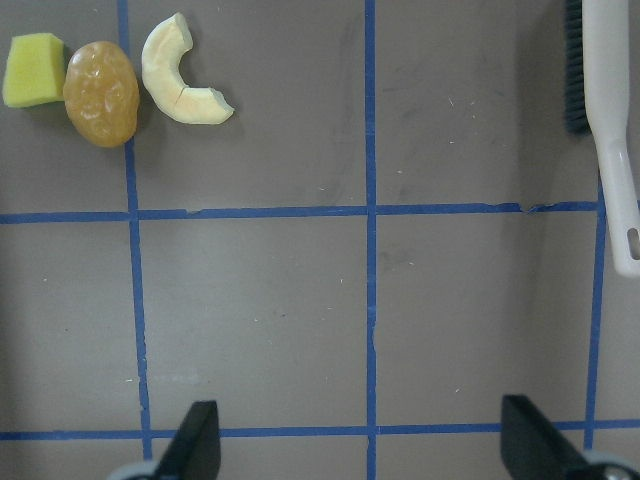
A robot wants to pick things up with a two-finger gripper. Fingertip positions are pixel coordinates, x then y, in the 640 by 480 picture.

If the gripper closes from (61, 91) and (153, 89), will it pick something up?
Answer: Yes

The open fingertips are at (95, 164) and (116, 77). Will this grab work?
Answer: No

